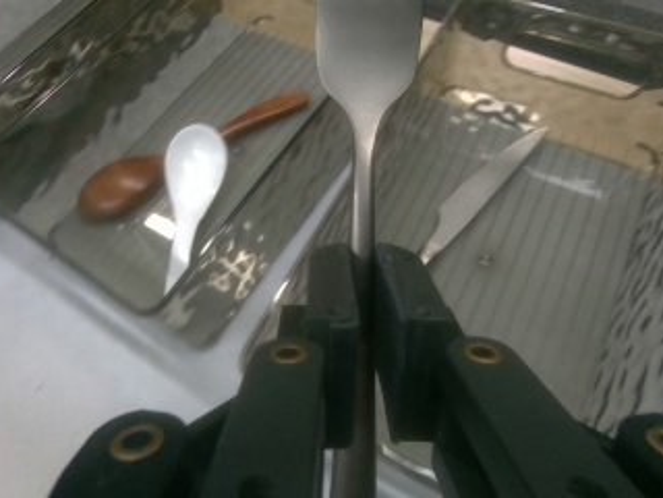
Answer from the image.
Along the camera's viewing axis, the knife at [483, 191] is 0.296 m out.
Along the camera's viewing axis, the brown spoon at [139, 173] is 0.301 m out.
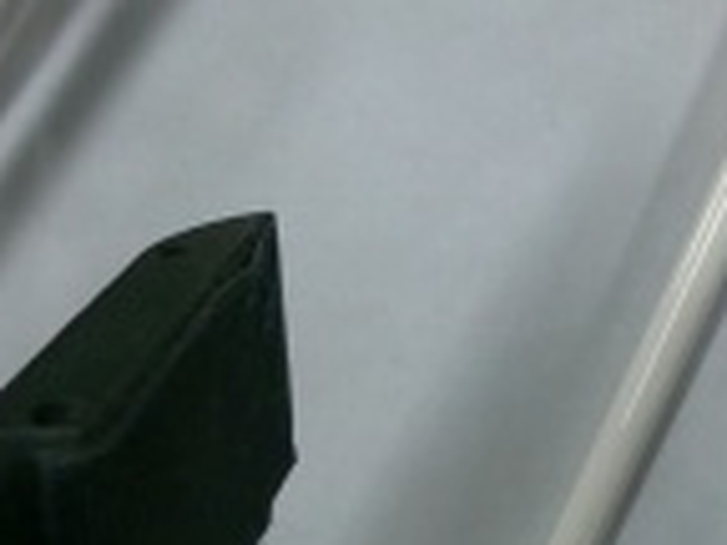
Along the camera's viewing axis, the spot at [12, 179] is 0.165 m out.
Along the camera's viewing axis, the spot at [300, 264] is 0.156 m out.
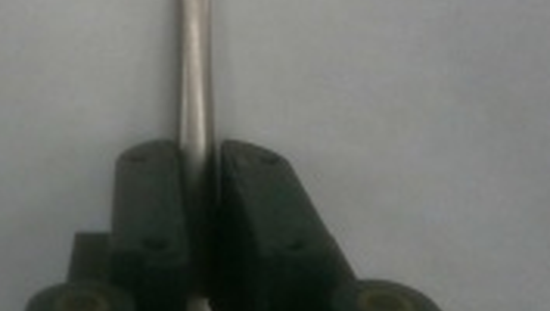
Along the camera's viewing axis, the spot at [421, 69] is 0.113 m out.
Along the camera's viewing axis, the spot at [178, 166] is 0.089 m out.
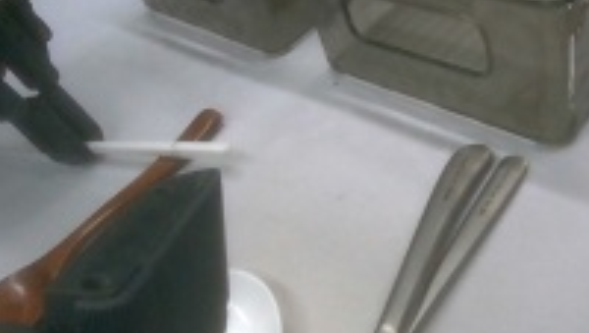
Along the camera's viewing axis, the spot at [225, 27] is 0.415 m out.
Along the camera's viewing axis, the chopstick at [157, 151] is 0.356 m out.
